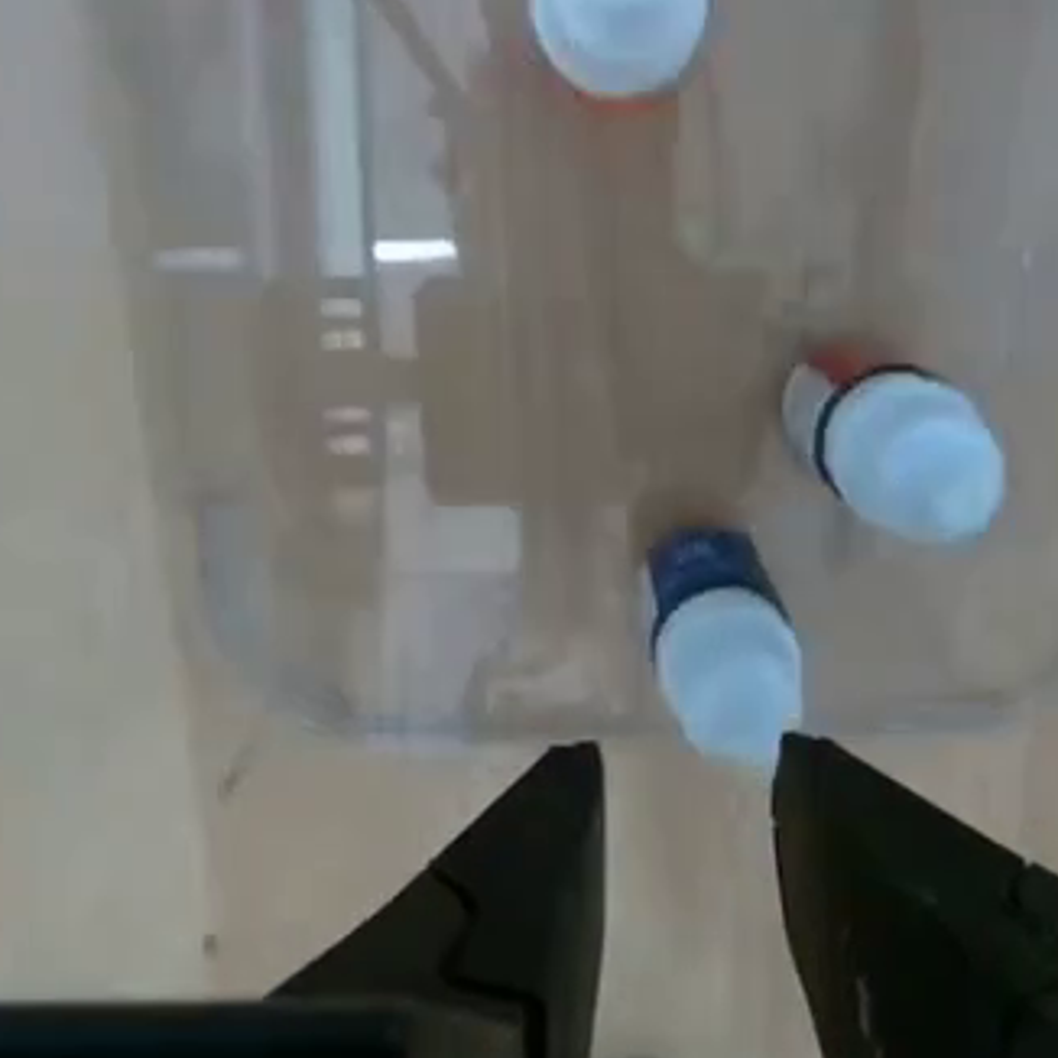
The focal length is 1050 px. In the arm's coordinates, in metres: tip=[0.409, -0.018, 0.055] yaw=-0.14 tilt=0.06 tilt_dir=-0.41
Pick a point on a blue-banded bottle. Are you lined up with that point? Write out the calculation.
Blue-banded bottle: at (718, 640)
Where the gripper would land: (659, 688)
Offset right in the picture ~ 0.007 m
Offset up in the picture ~ 0.007 m
Picture right, in the arm's axes = (cos(yaw), sin(yaw)) = (cos(-0.14), sin(-0.14)) = (0.990, -0.140)
Picture up, in the arm's axes = (-sin(yaw), cos(yaw)) = (0.140, 0.990)
Move = offset right * picture right + offset up * picture up = 0.007 * (0.990, -0.140) + 0.007 * (0.140, 0.990) = (0.008, 0.006) m
New position = tip + move = (0.409, -0.018) + (0.008, 0.006) = (0.417, -0.012) m
Length of the move = sqrt(0.008**2 + 0.006**2) = 0.010 m
Lined up (within 0.02 m)? 0.010 < 0.02, so yes
